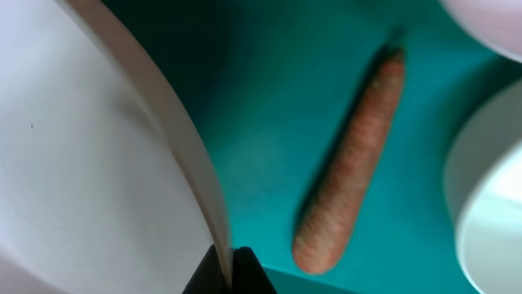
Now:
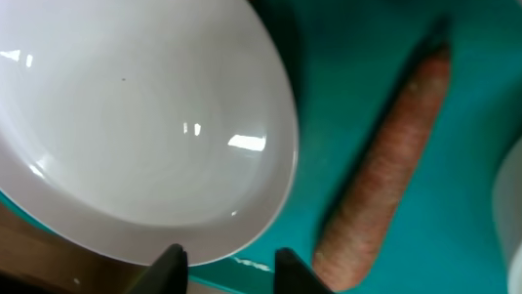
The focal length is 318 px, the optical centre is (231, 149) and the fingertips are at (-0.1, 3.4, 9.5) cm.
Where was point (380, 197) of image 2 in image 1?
[352, 182]
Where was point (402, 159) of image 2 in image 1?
[369, 148]
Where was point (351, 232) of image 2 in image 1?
[328, 216]
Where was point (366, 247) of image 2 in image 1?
[340, 230]
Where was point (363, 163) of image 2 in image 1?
[336, 153]
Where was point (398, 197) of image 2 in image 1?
[367, 182]
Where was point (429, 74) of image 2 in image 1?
[388, 75]
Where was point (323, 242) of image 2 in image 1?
[303, 228]
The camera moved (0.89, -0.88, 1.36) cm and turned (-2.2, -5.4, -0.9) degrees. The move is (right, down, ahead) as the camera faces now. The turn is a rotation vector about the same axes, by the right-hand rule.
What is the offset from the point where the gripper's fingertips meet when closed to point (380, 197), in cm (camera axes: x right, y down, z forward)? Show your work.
In image 1: (352, 182)
Lens distortion: small
With the camera's turn undone = (352, 182) rotated by (2.2, 5.4, 0.9) degrees = (387, 173)
Disparity in y = 173 - 197 = -24 px
Pixels from centre = 173 - 149 = 24 px
Depth = (focal length * move down - pixels from centre * move ahead) / disparity = (318 * (-0.88) - 24 * 1.36) / (-24) = (-279.84 - 32.64) / (-24) = -312.48 / (-24) = 13.0 cm
Right of the camera = (x - centre x) * depth / focal length = (380 - 231) * 13.0 / 318 = 6.1 cm
Down from the camera = (y - centre y) * depth / focal length = (197 - 149) * 13.0 / 318 = 2.0 cm
Offset = (right, down, depth) - fingertips = (6.1, 2.0, 13.0) - (-0.1, 3.4, 9.5) = (6.2, -1.4, 3.5) cm
If I closed now, would that point be between the fingertips? no
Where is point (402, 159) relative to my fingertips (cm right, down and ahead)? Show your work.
In image 1: (369, 148)
Lens distortion: small
With the camera's turn undone = (369, 148) rotated by (2.2, 5.4, 0.9) degrees = (406, 138)
Disparity in y = 138 - 159 = -21 px
Pixels from centre = 138 - 149 = -11 px
Depth = (focal length * move down - pixels from centre * move ahead) / disparity = (318 * (-0.88) - (-11) * 1.36) / (-21) = (-279.84 - (-14.96)) / (-21) = -264.88 / (-21) = 12.6 cm
Right of the camera = (x - centre x) * depth / focal length = (402 - 231) * 12.6 / 318 = 6.8 cm
Down from the camera = (y - centre y) * depth / focal length = (159 - 149) * 12.6 / 318 = 0.4 cm
Offset = (right, down, depth) - fingertips = (6.8, 0.4, 12.6) - (-0.1, 3.4, 9.5) = (6.9, -3.0, 3.1) cm
If I closed now, would that point be between the fingertips? no
